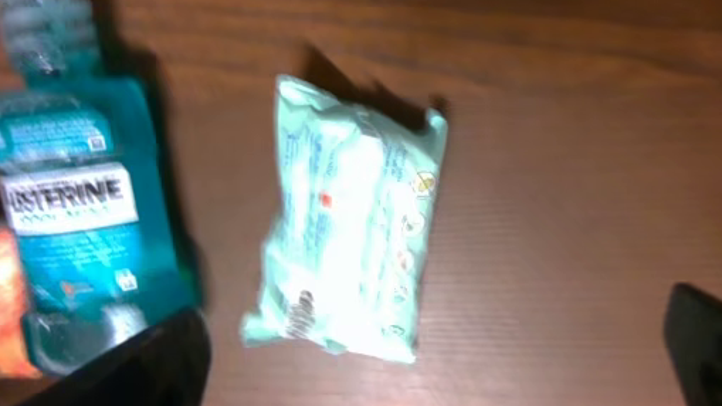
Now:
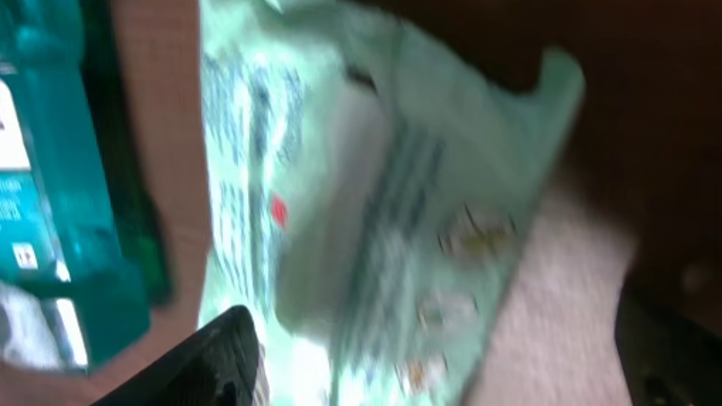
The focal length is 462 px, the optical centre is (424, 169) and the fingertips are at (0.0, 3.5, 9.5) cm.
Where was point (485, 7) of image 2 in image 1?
[400, 100]
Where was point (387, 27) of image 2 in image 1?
[366, 111]
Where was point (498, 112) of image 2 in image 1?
[414, 139]
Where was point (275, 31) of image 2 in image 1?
[323, 118]
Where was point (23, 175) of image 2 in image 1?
[133, 225]
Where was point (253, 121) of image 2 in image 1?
[313, 159]
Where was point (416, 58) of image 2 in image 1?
[379, 122]
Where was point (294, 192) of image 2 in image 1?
[335, 188]
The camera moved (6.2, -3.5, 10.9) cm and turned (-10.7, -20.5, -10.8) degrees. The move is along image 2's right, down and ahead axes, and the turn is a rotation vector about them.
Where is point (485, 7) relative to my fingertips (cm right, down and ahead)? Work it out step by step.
Same point in image 1: (400, 100)
Lens distortion: small
With the camera's turn undone = (400, 100) rotated by (10.7, 20.5, 10.8) degrees = (597, 14)
Shift in x = 597 - 485 = 112 px
Pixels from centre = 597 - 424 = 173 px
Depth = (focal length × move right - pixels from centre × move ahead) / shift = (462 × 6.2 - 173 × 10.9) / 112 = (2864.4 - 1885.7) / 112 = 978.7 / 112 = 8.7 cm
Right of the camera = (x - centre x) × depth / focal length = (485 - 424) × 8.7 / 462 = 1.1 cm
Down from the camera = (y - centre y) × depth / focal length = (7 - 169) × 8.7 / 462 = -3.1 cm
Offset = (right, down, depth) - fingertips = (1.1, -3.1, 8.7) - (0.0, 3.5, 9.5) = (1.1, -6.6, -0.8) cm
Between the fingers? no
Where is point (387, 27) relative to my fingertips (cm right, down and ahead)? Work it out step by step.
Same point in image 1: (366, 111)
Lens distortion: small
With the camera's turn undone = (366, 111) rotated by (10.7, 20.5, 10.8) degrees = (556, 23)
Shift in x = 556 - 387 = 169 px
Pixels from centre = 556 - 424 = 132 px
Depth = (focal length × move right - pixels from centre × move ahead) / shift = (462 × 6.2 - 132 × 10.9) / 169 = (2864.4 - 1438.8) / 169 = 1425.6 / 169 = 8.4 cm
Right of the camera = (x - centre x) × depth / focal length = (387 - 424) × 8.4 / 462 = -0.7 cm
Down from the camera = (y - centre y) × depth / focal length = (27 - 169) × 8.4 / 462 = -2.6 cm
Offset = (right, down, depth) - fingertips = (-0.7, -2.6, 8.4) - (0.0, 3.5, 9.5) = (-0.7, -6.1, -1.1) cm
Between the fingers? no
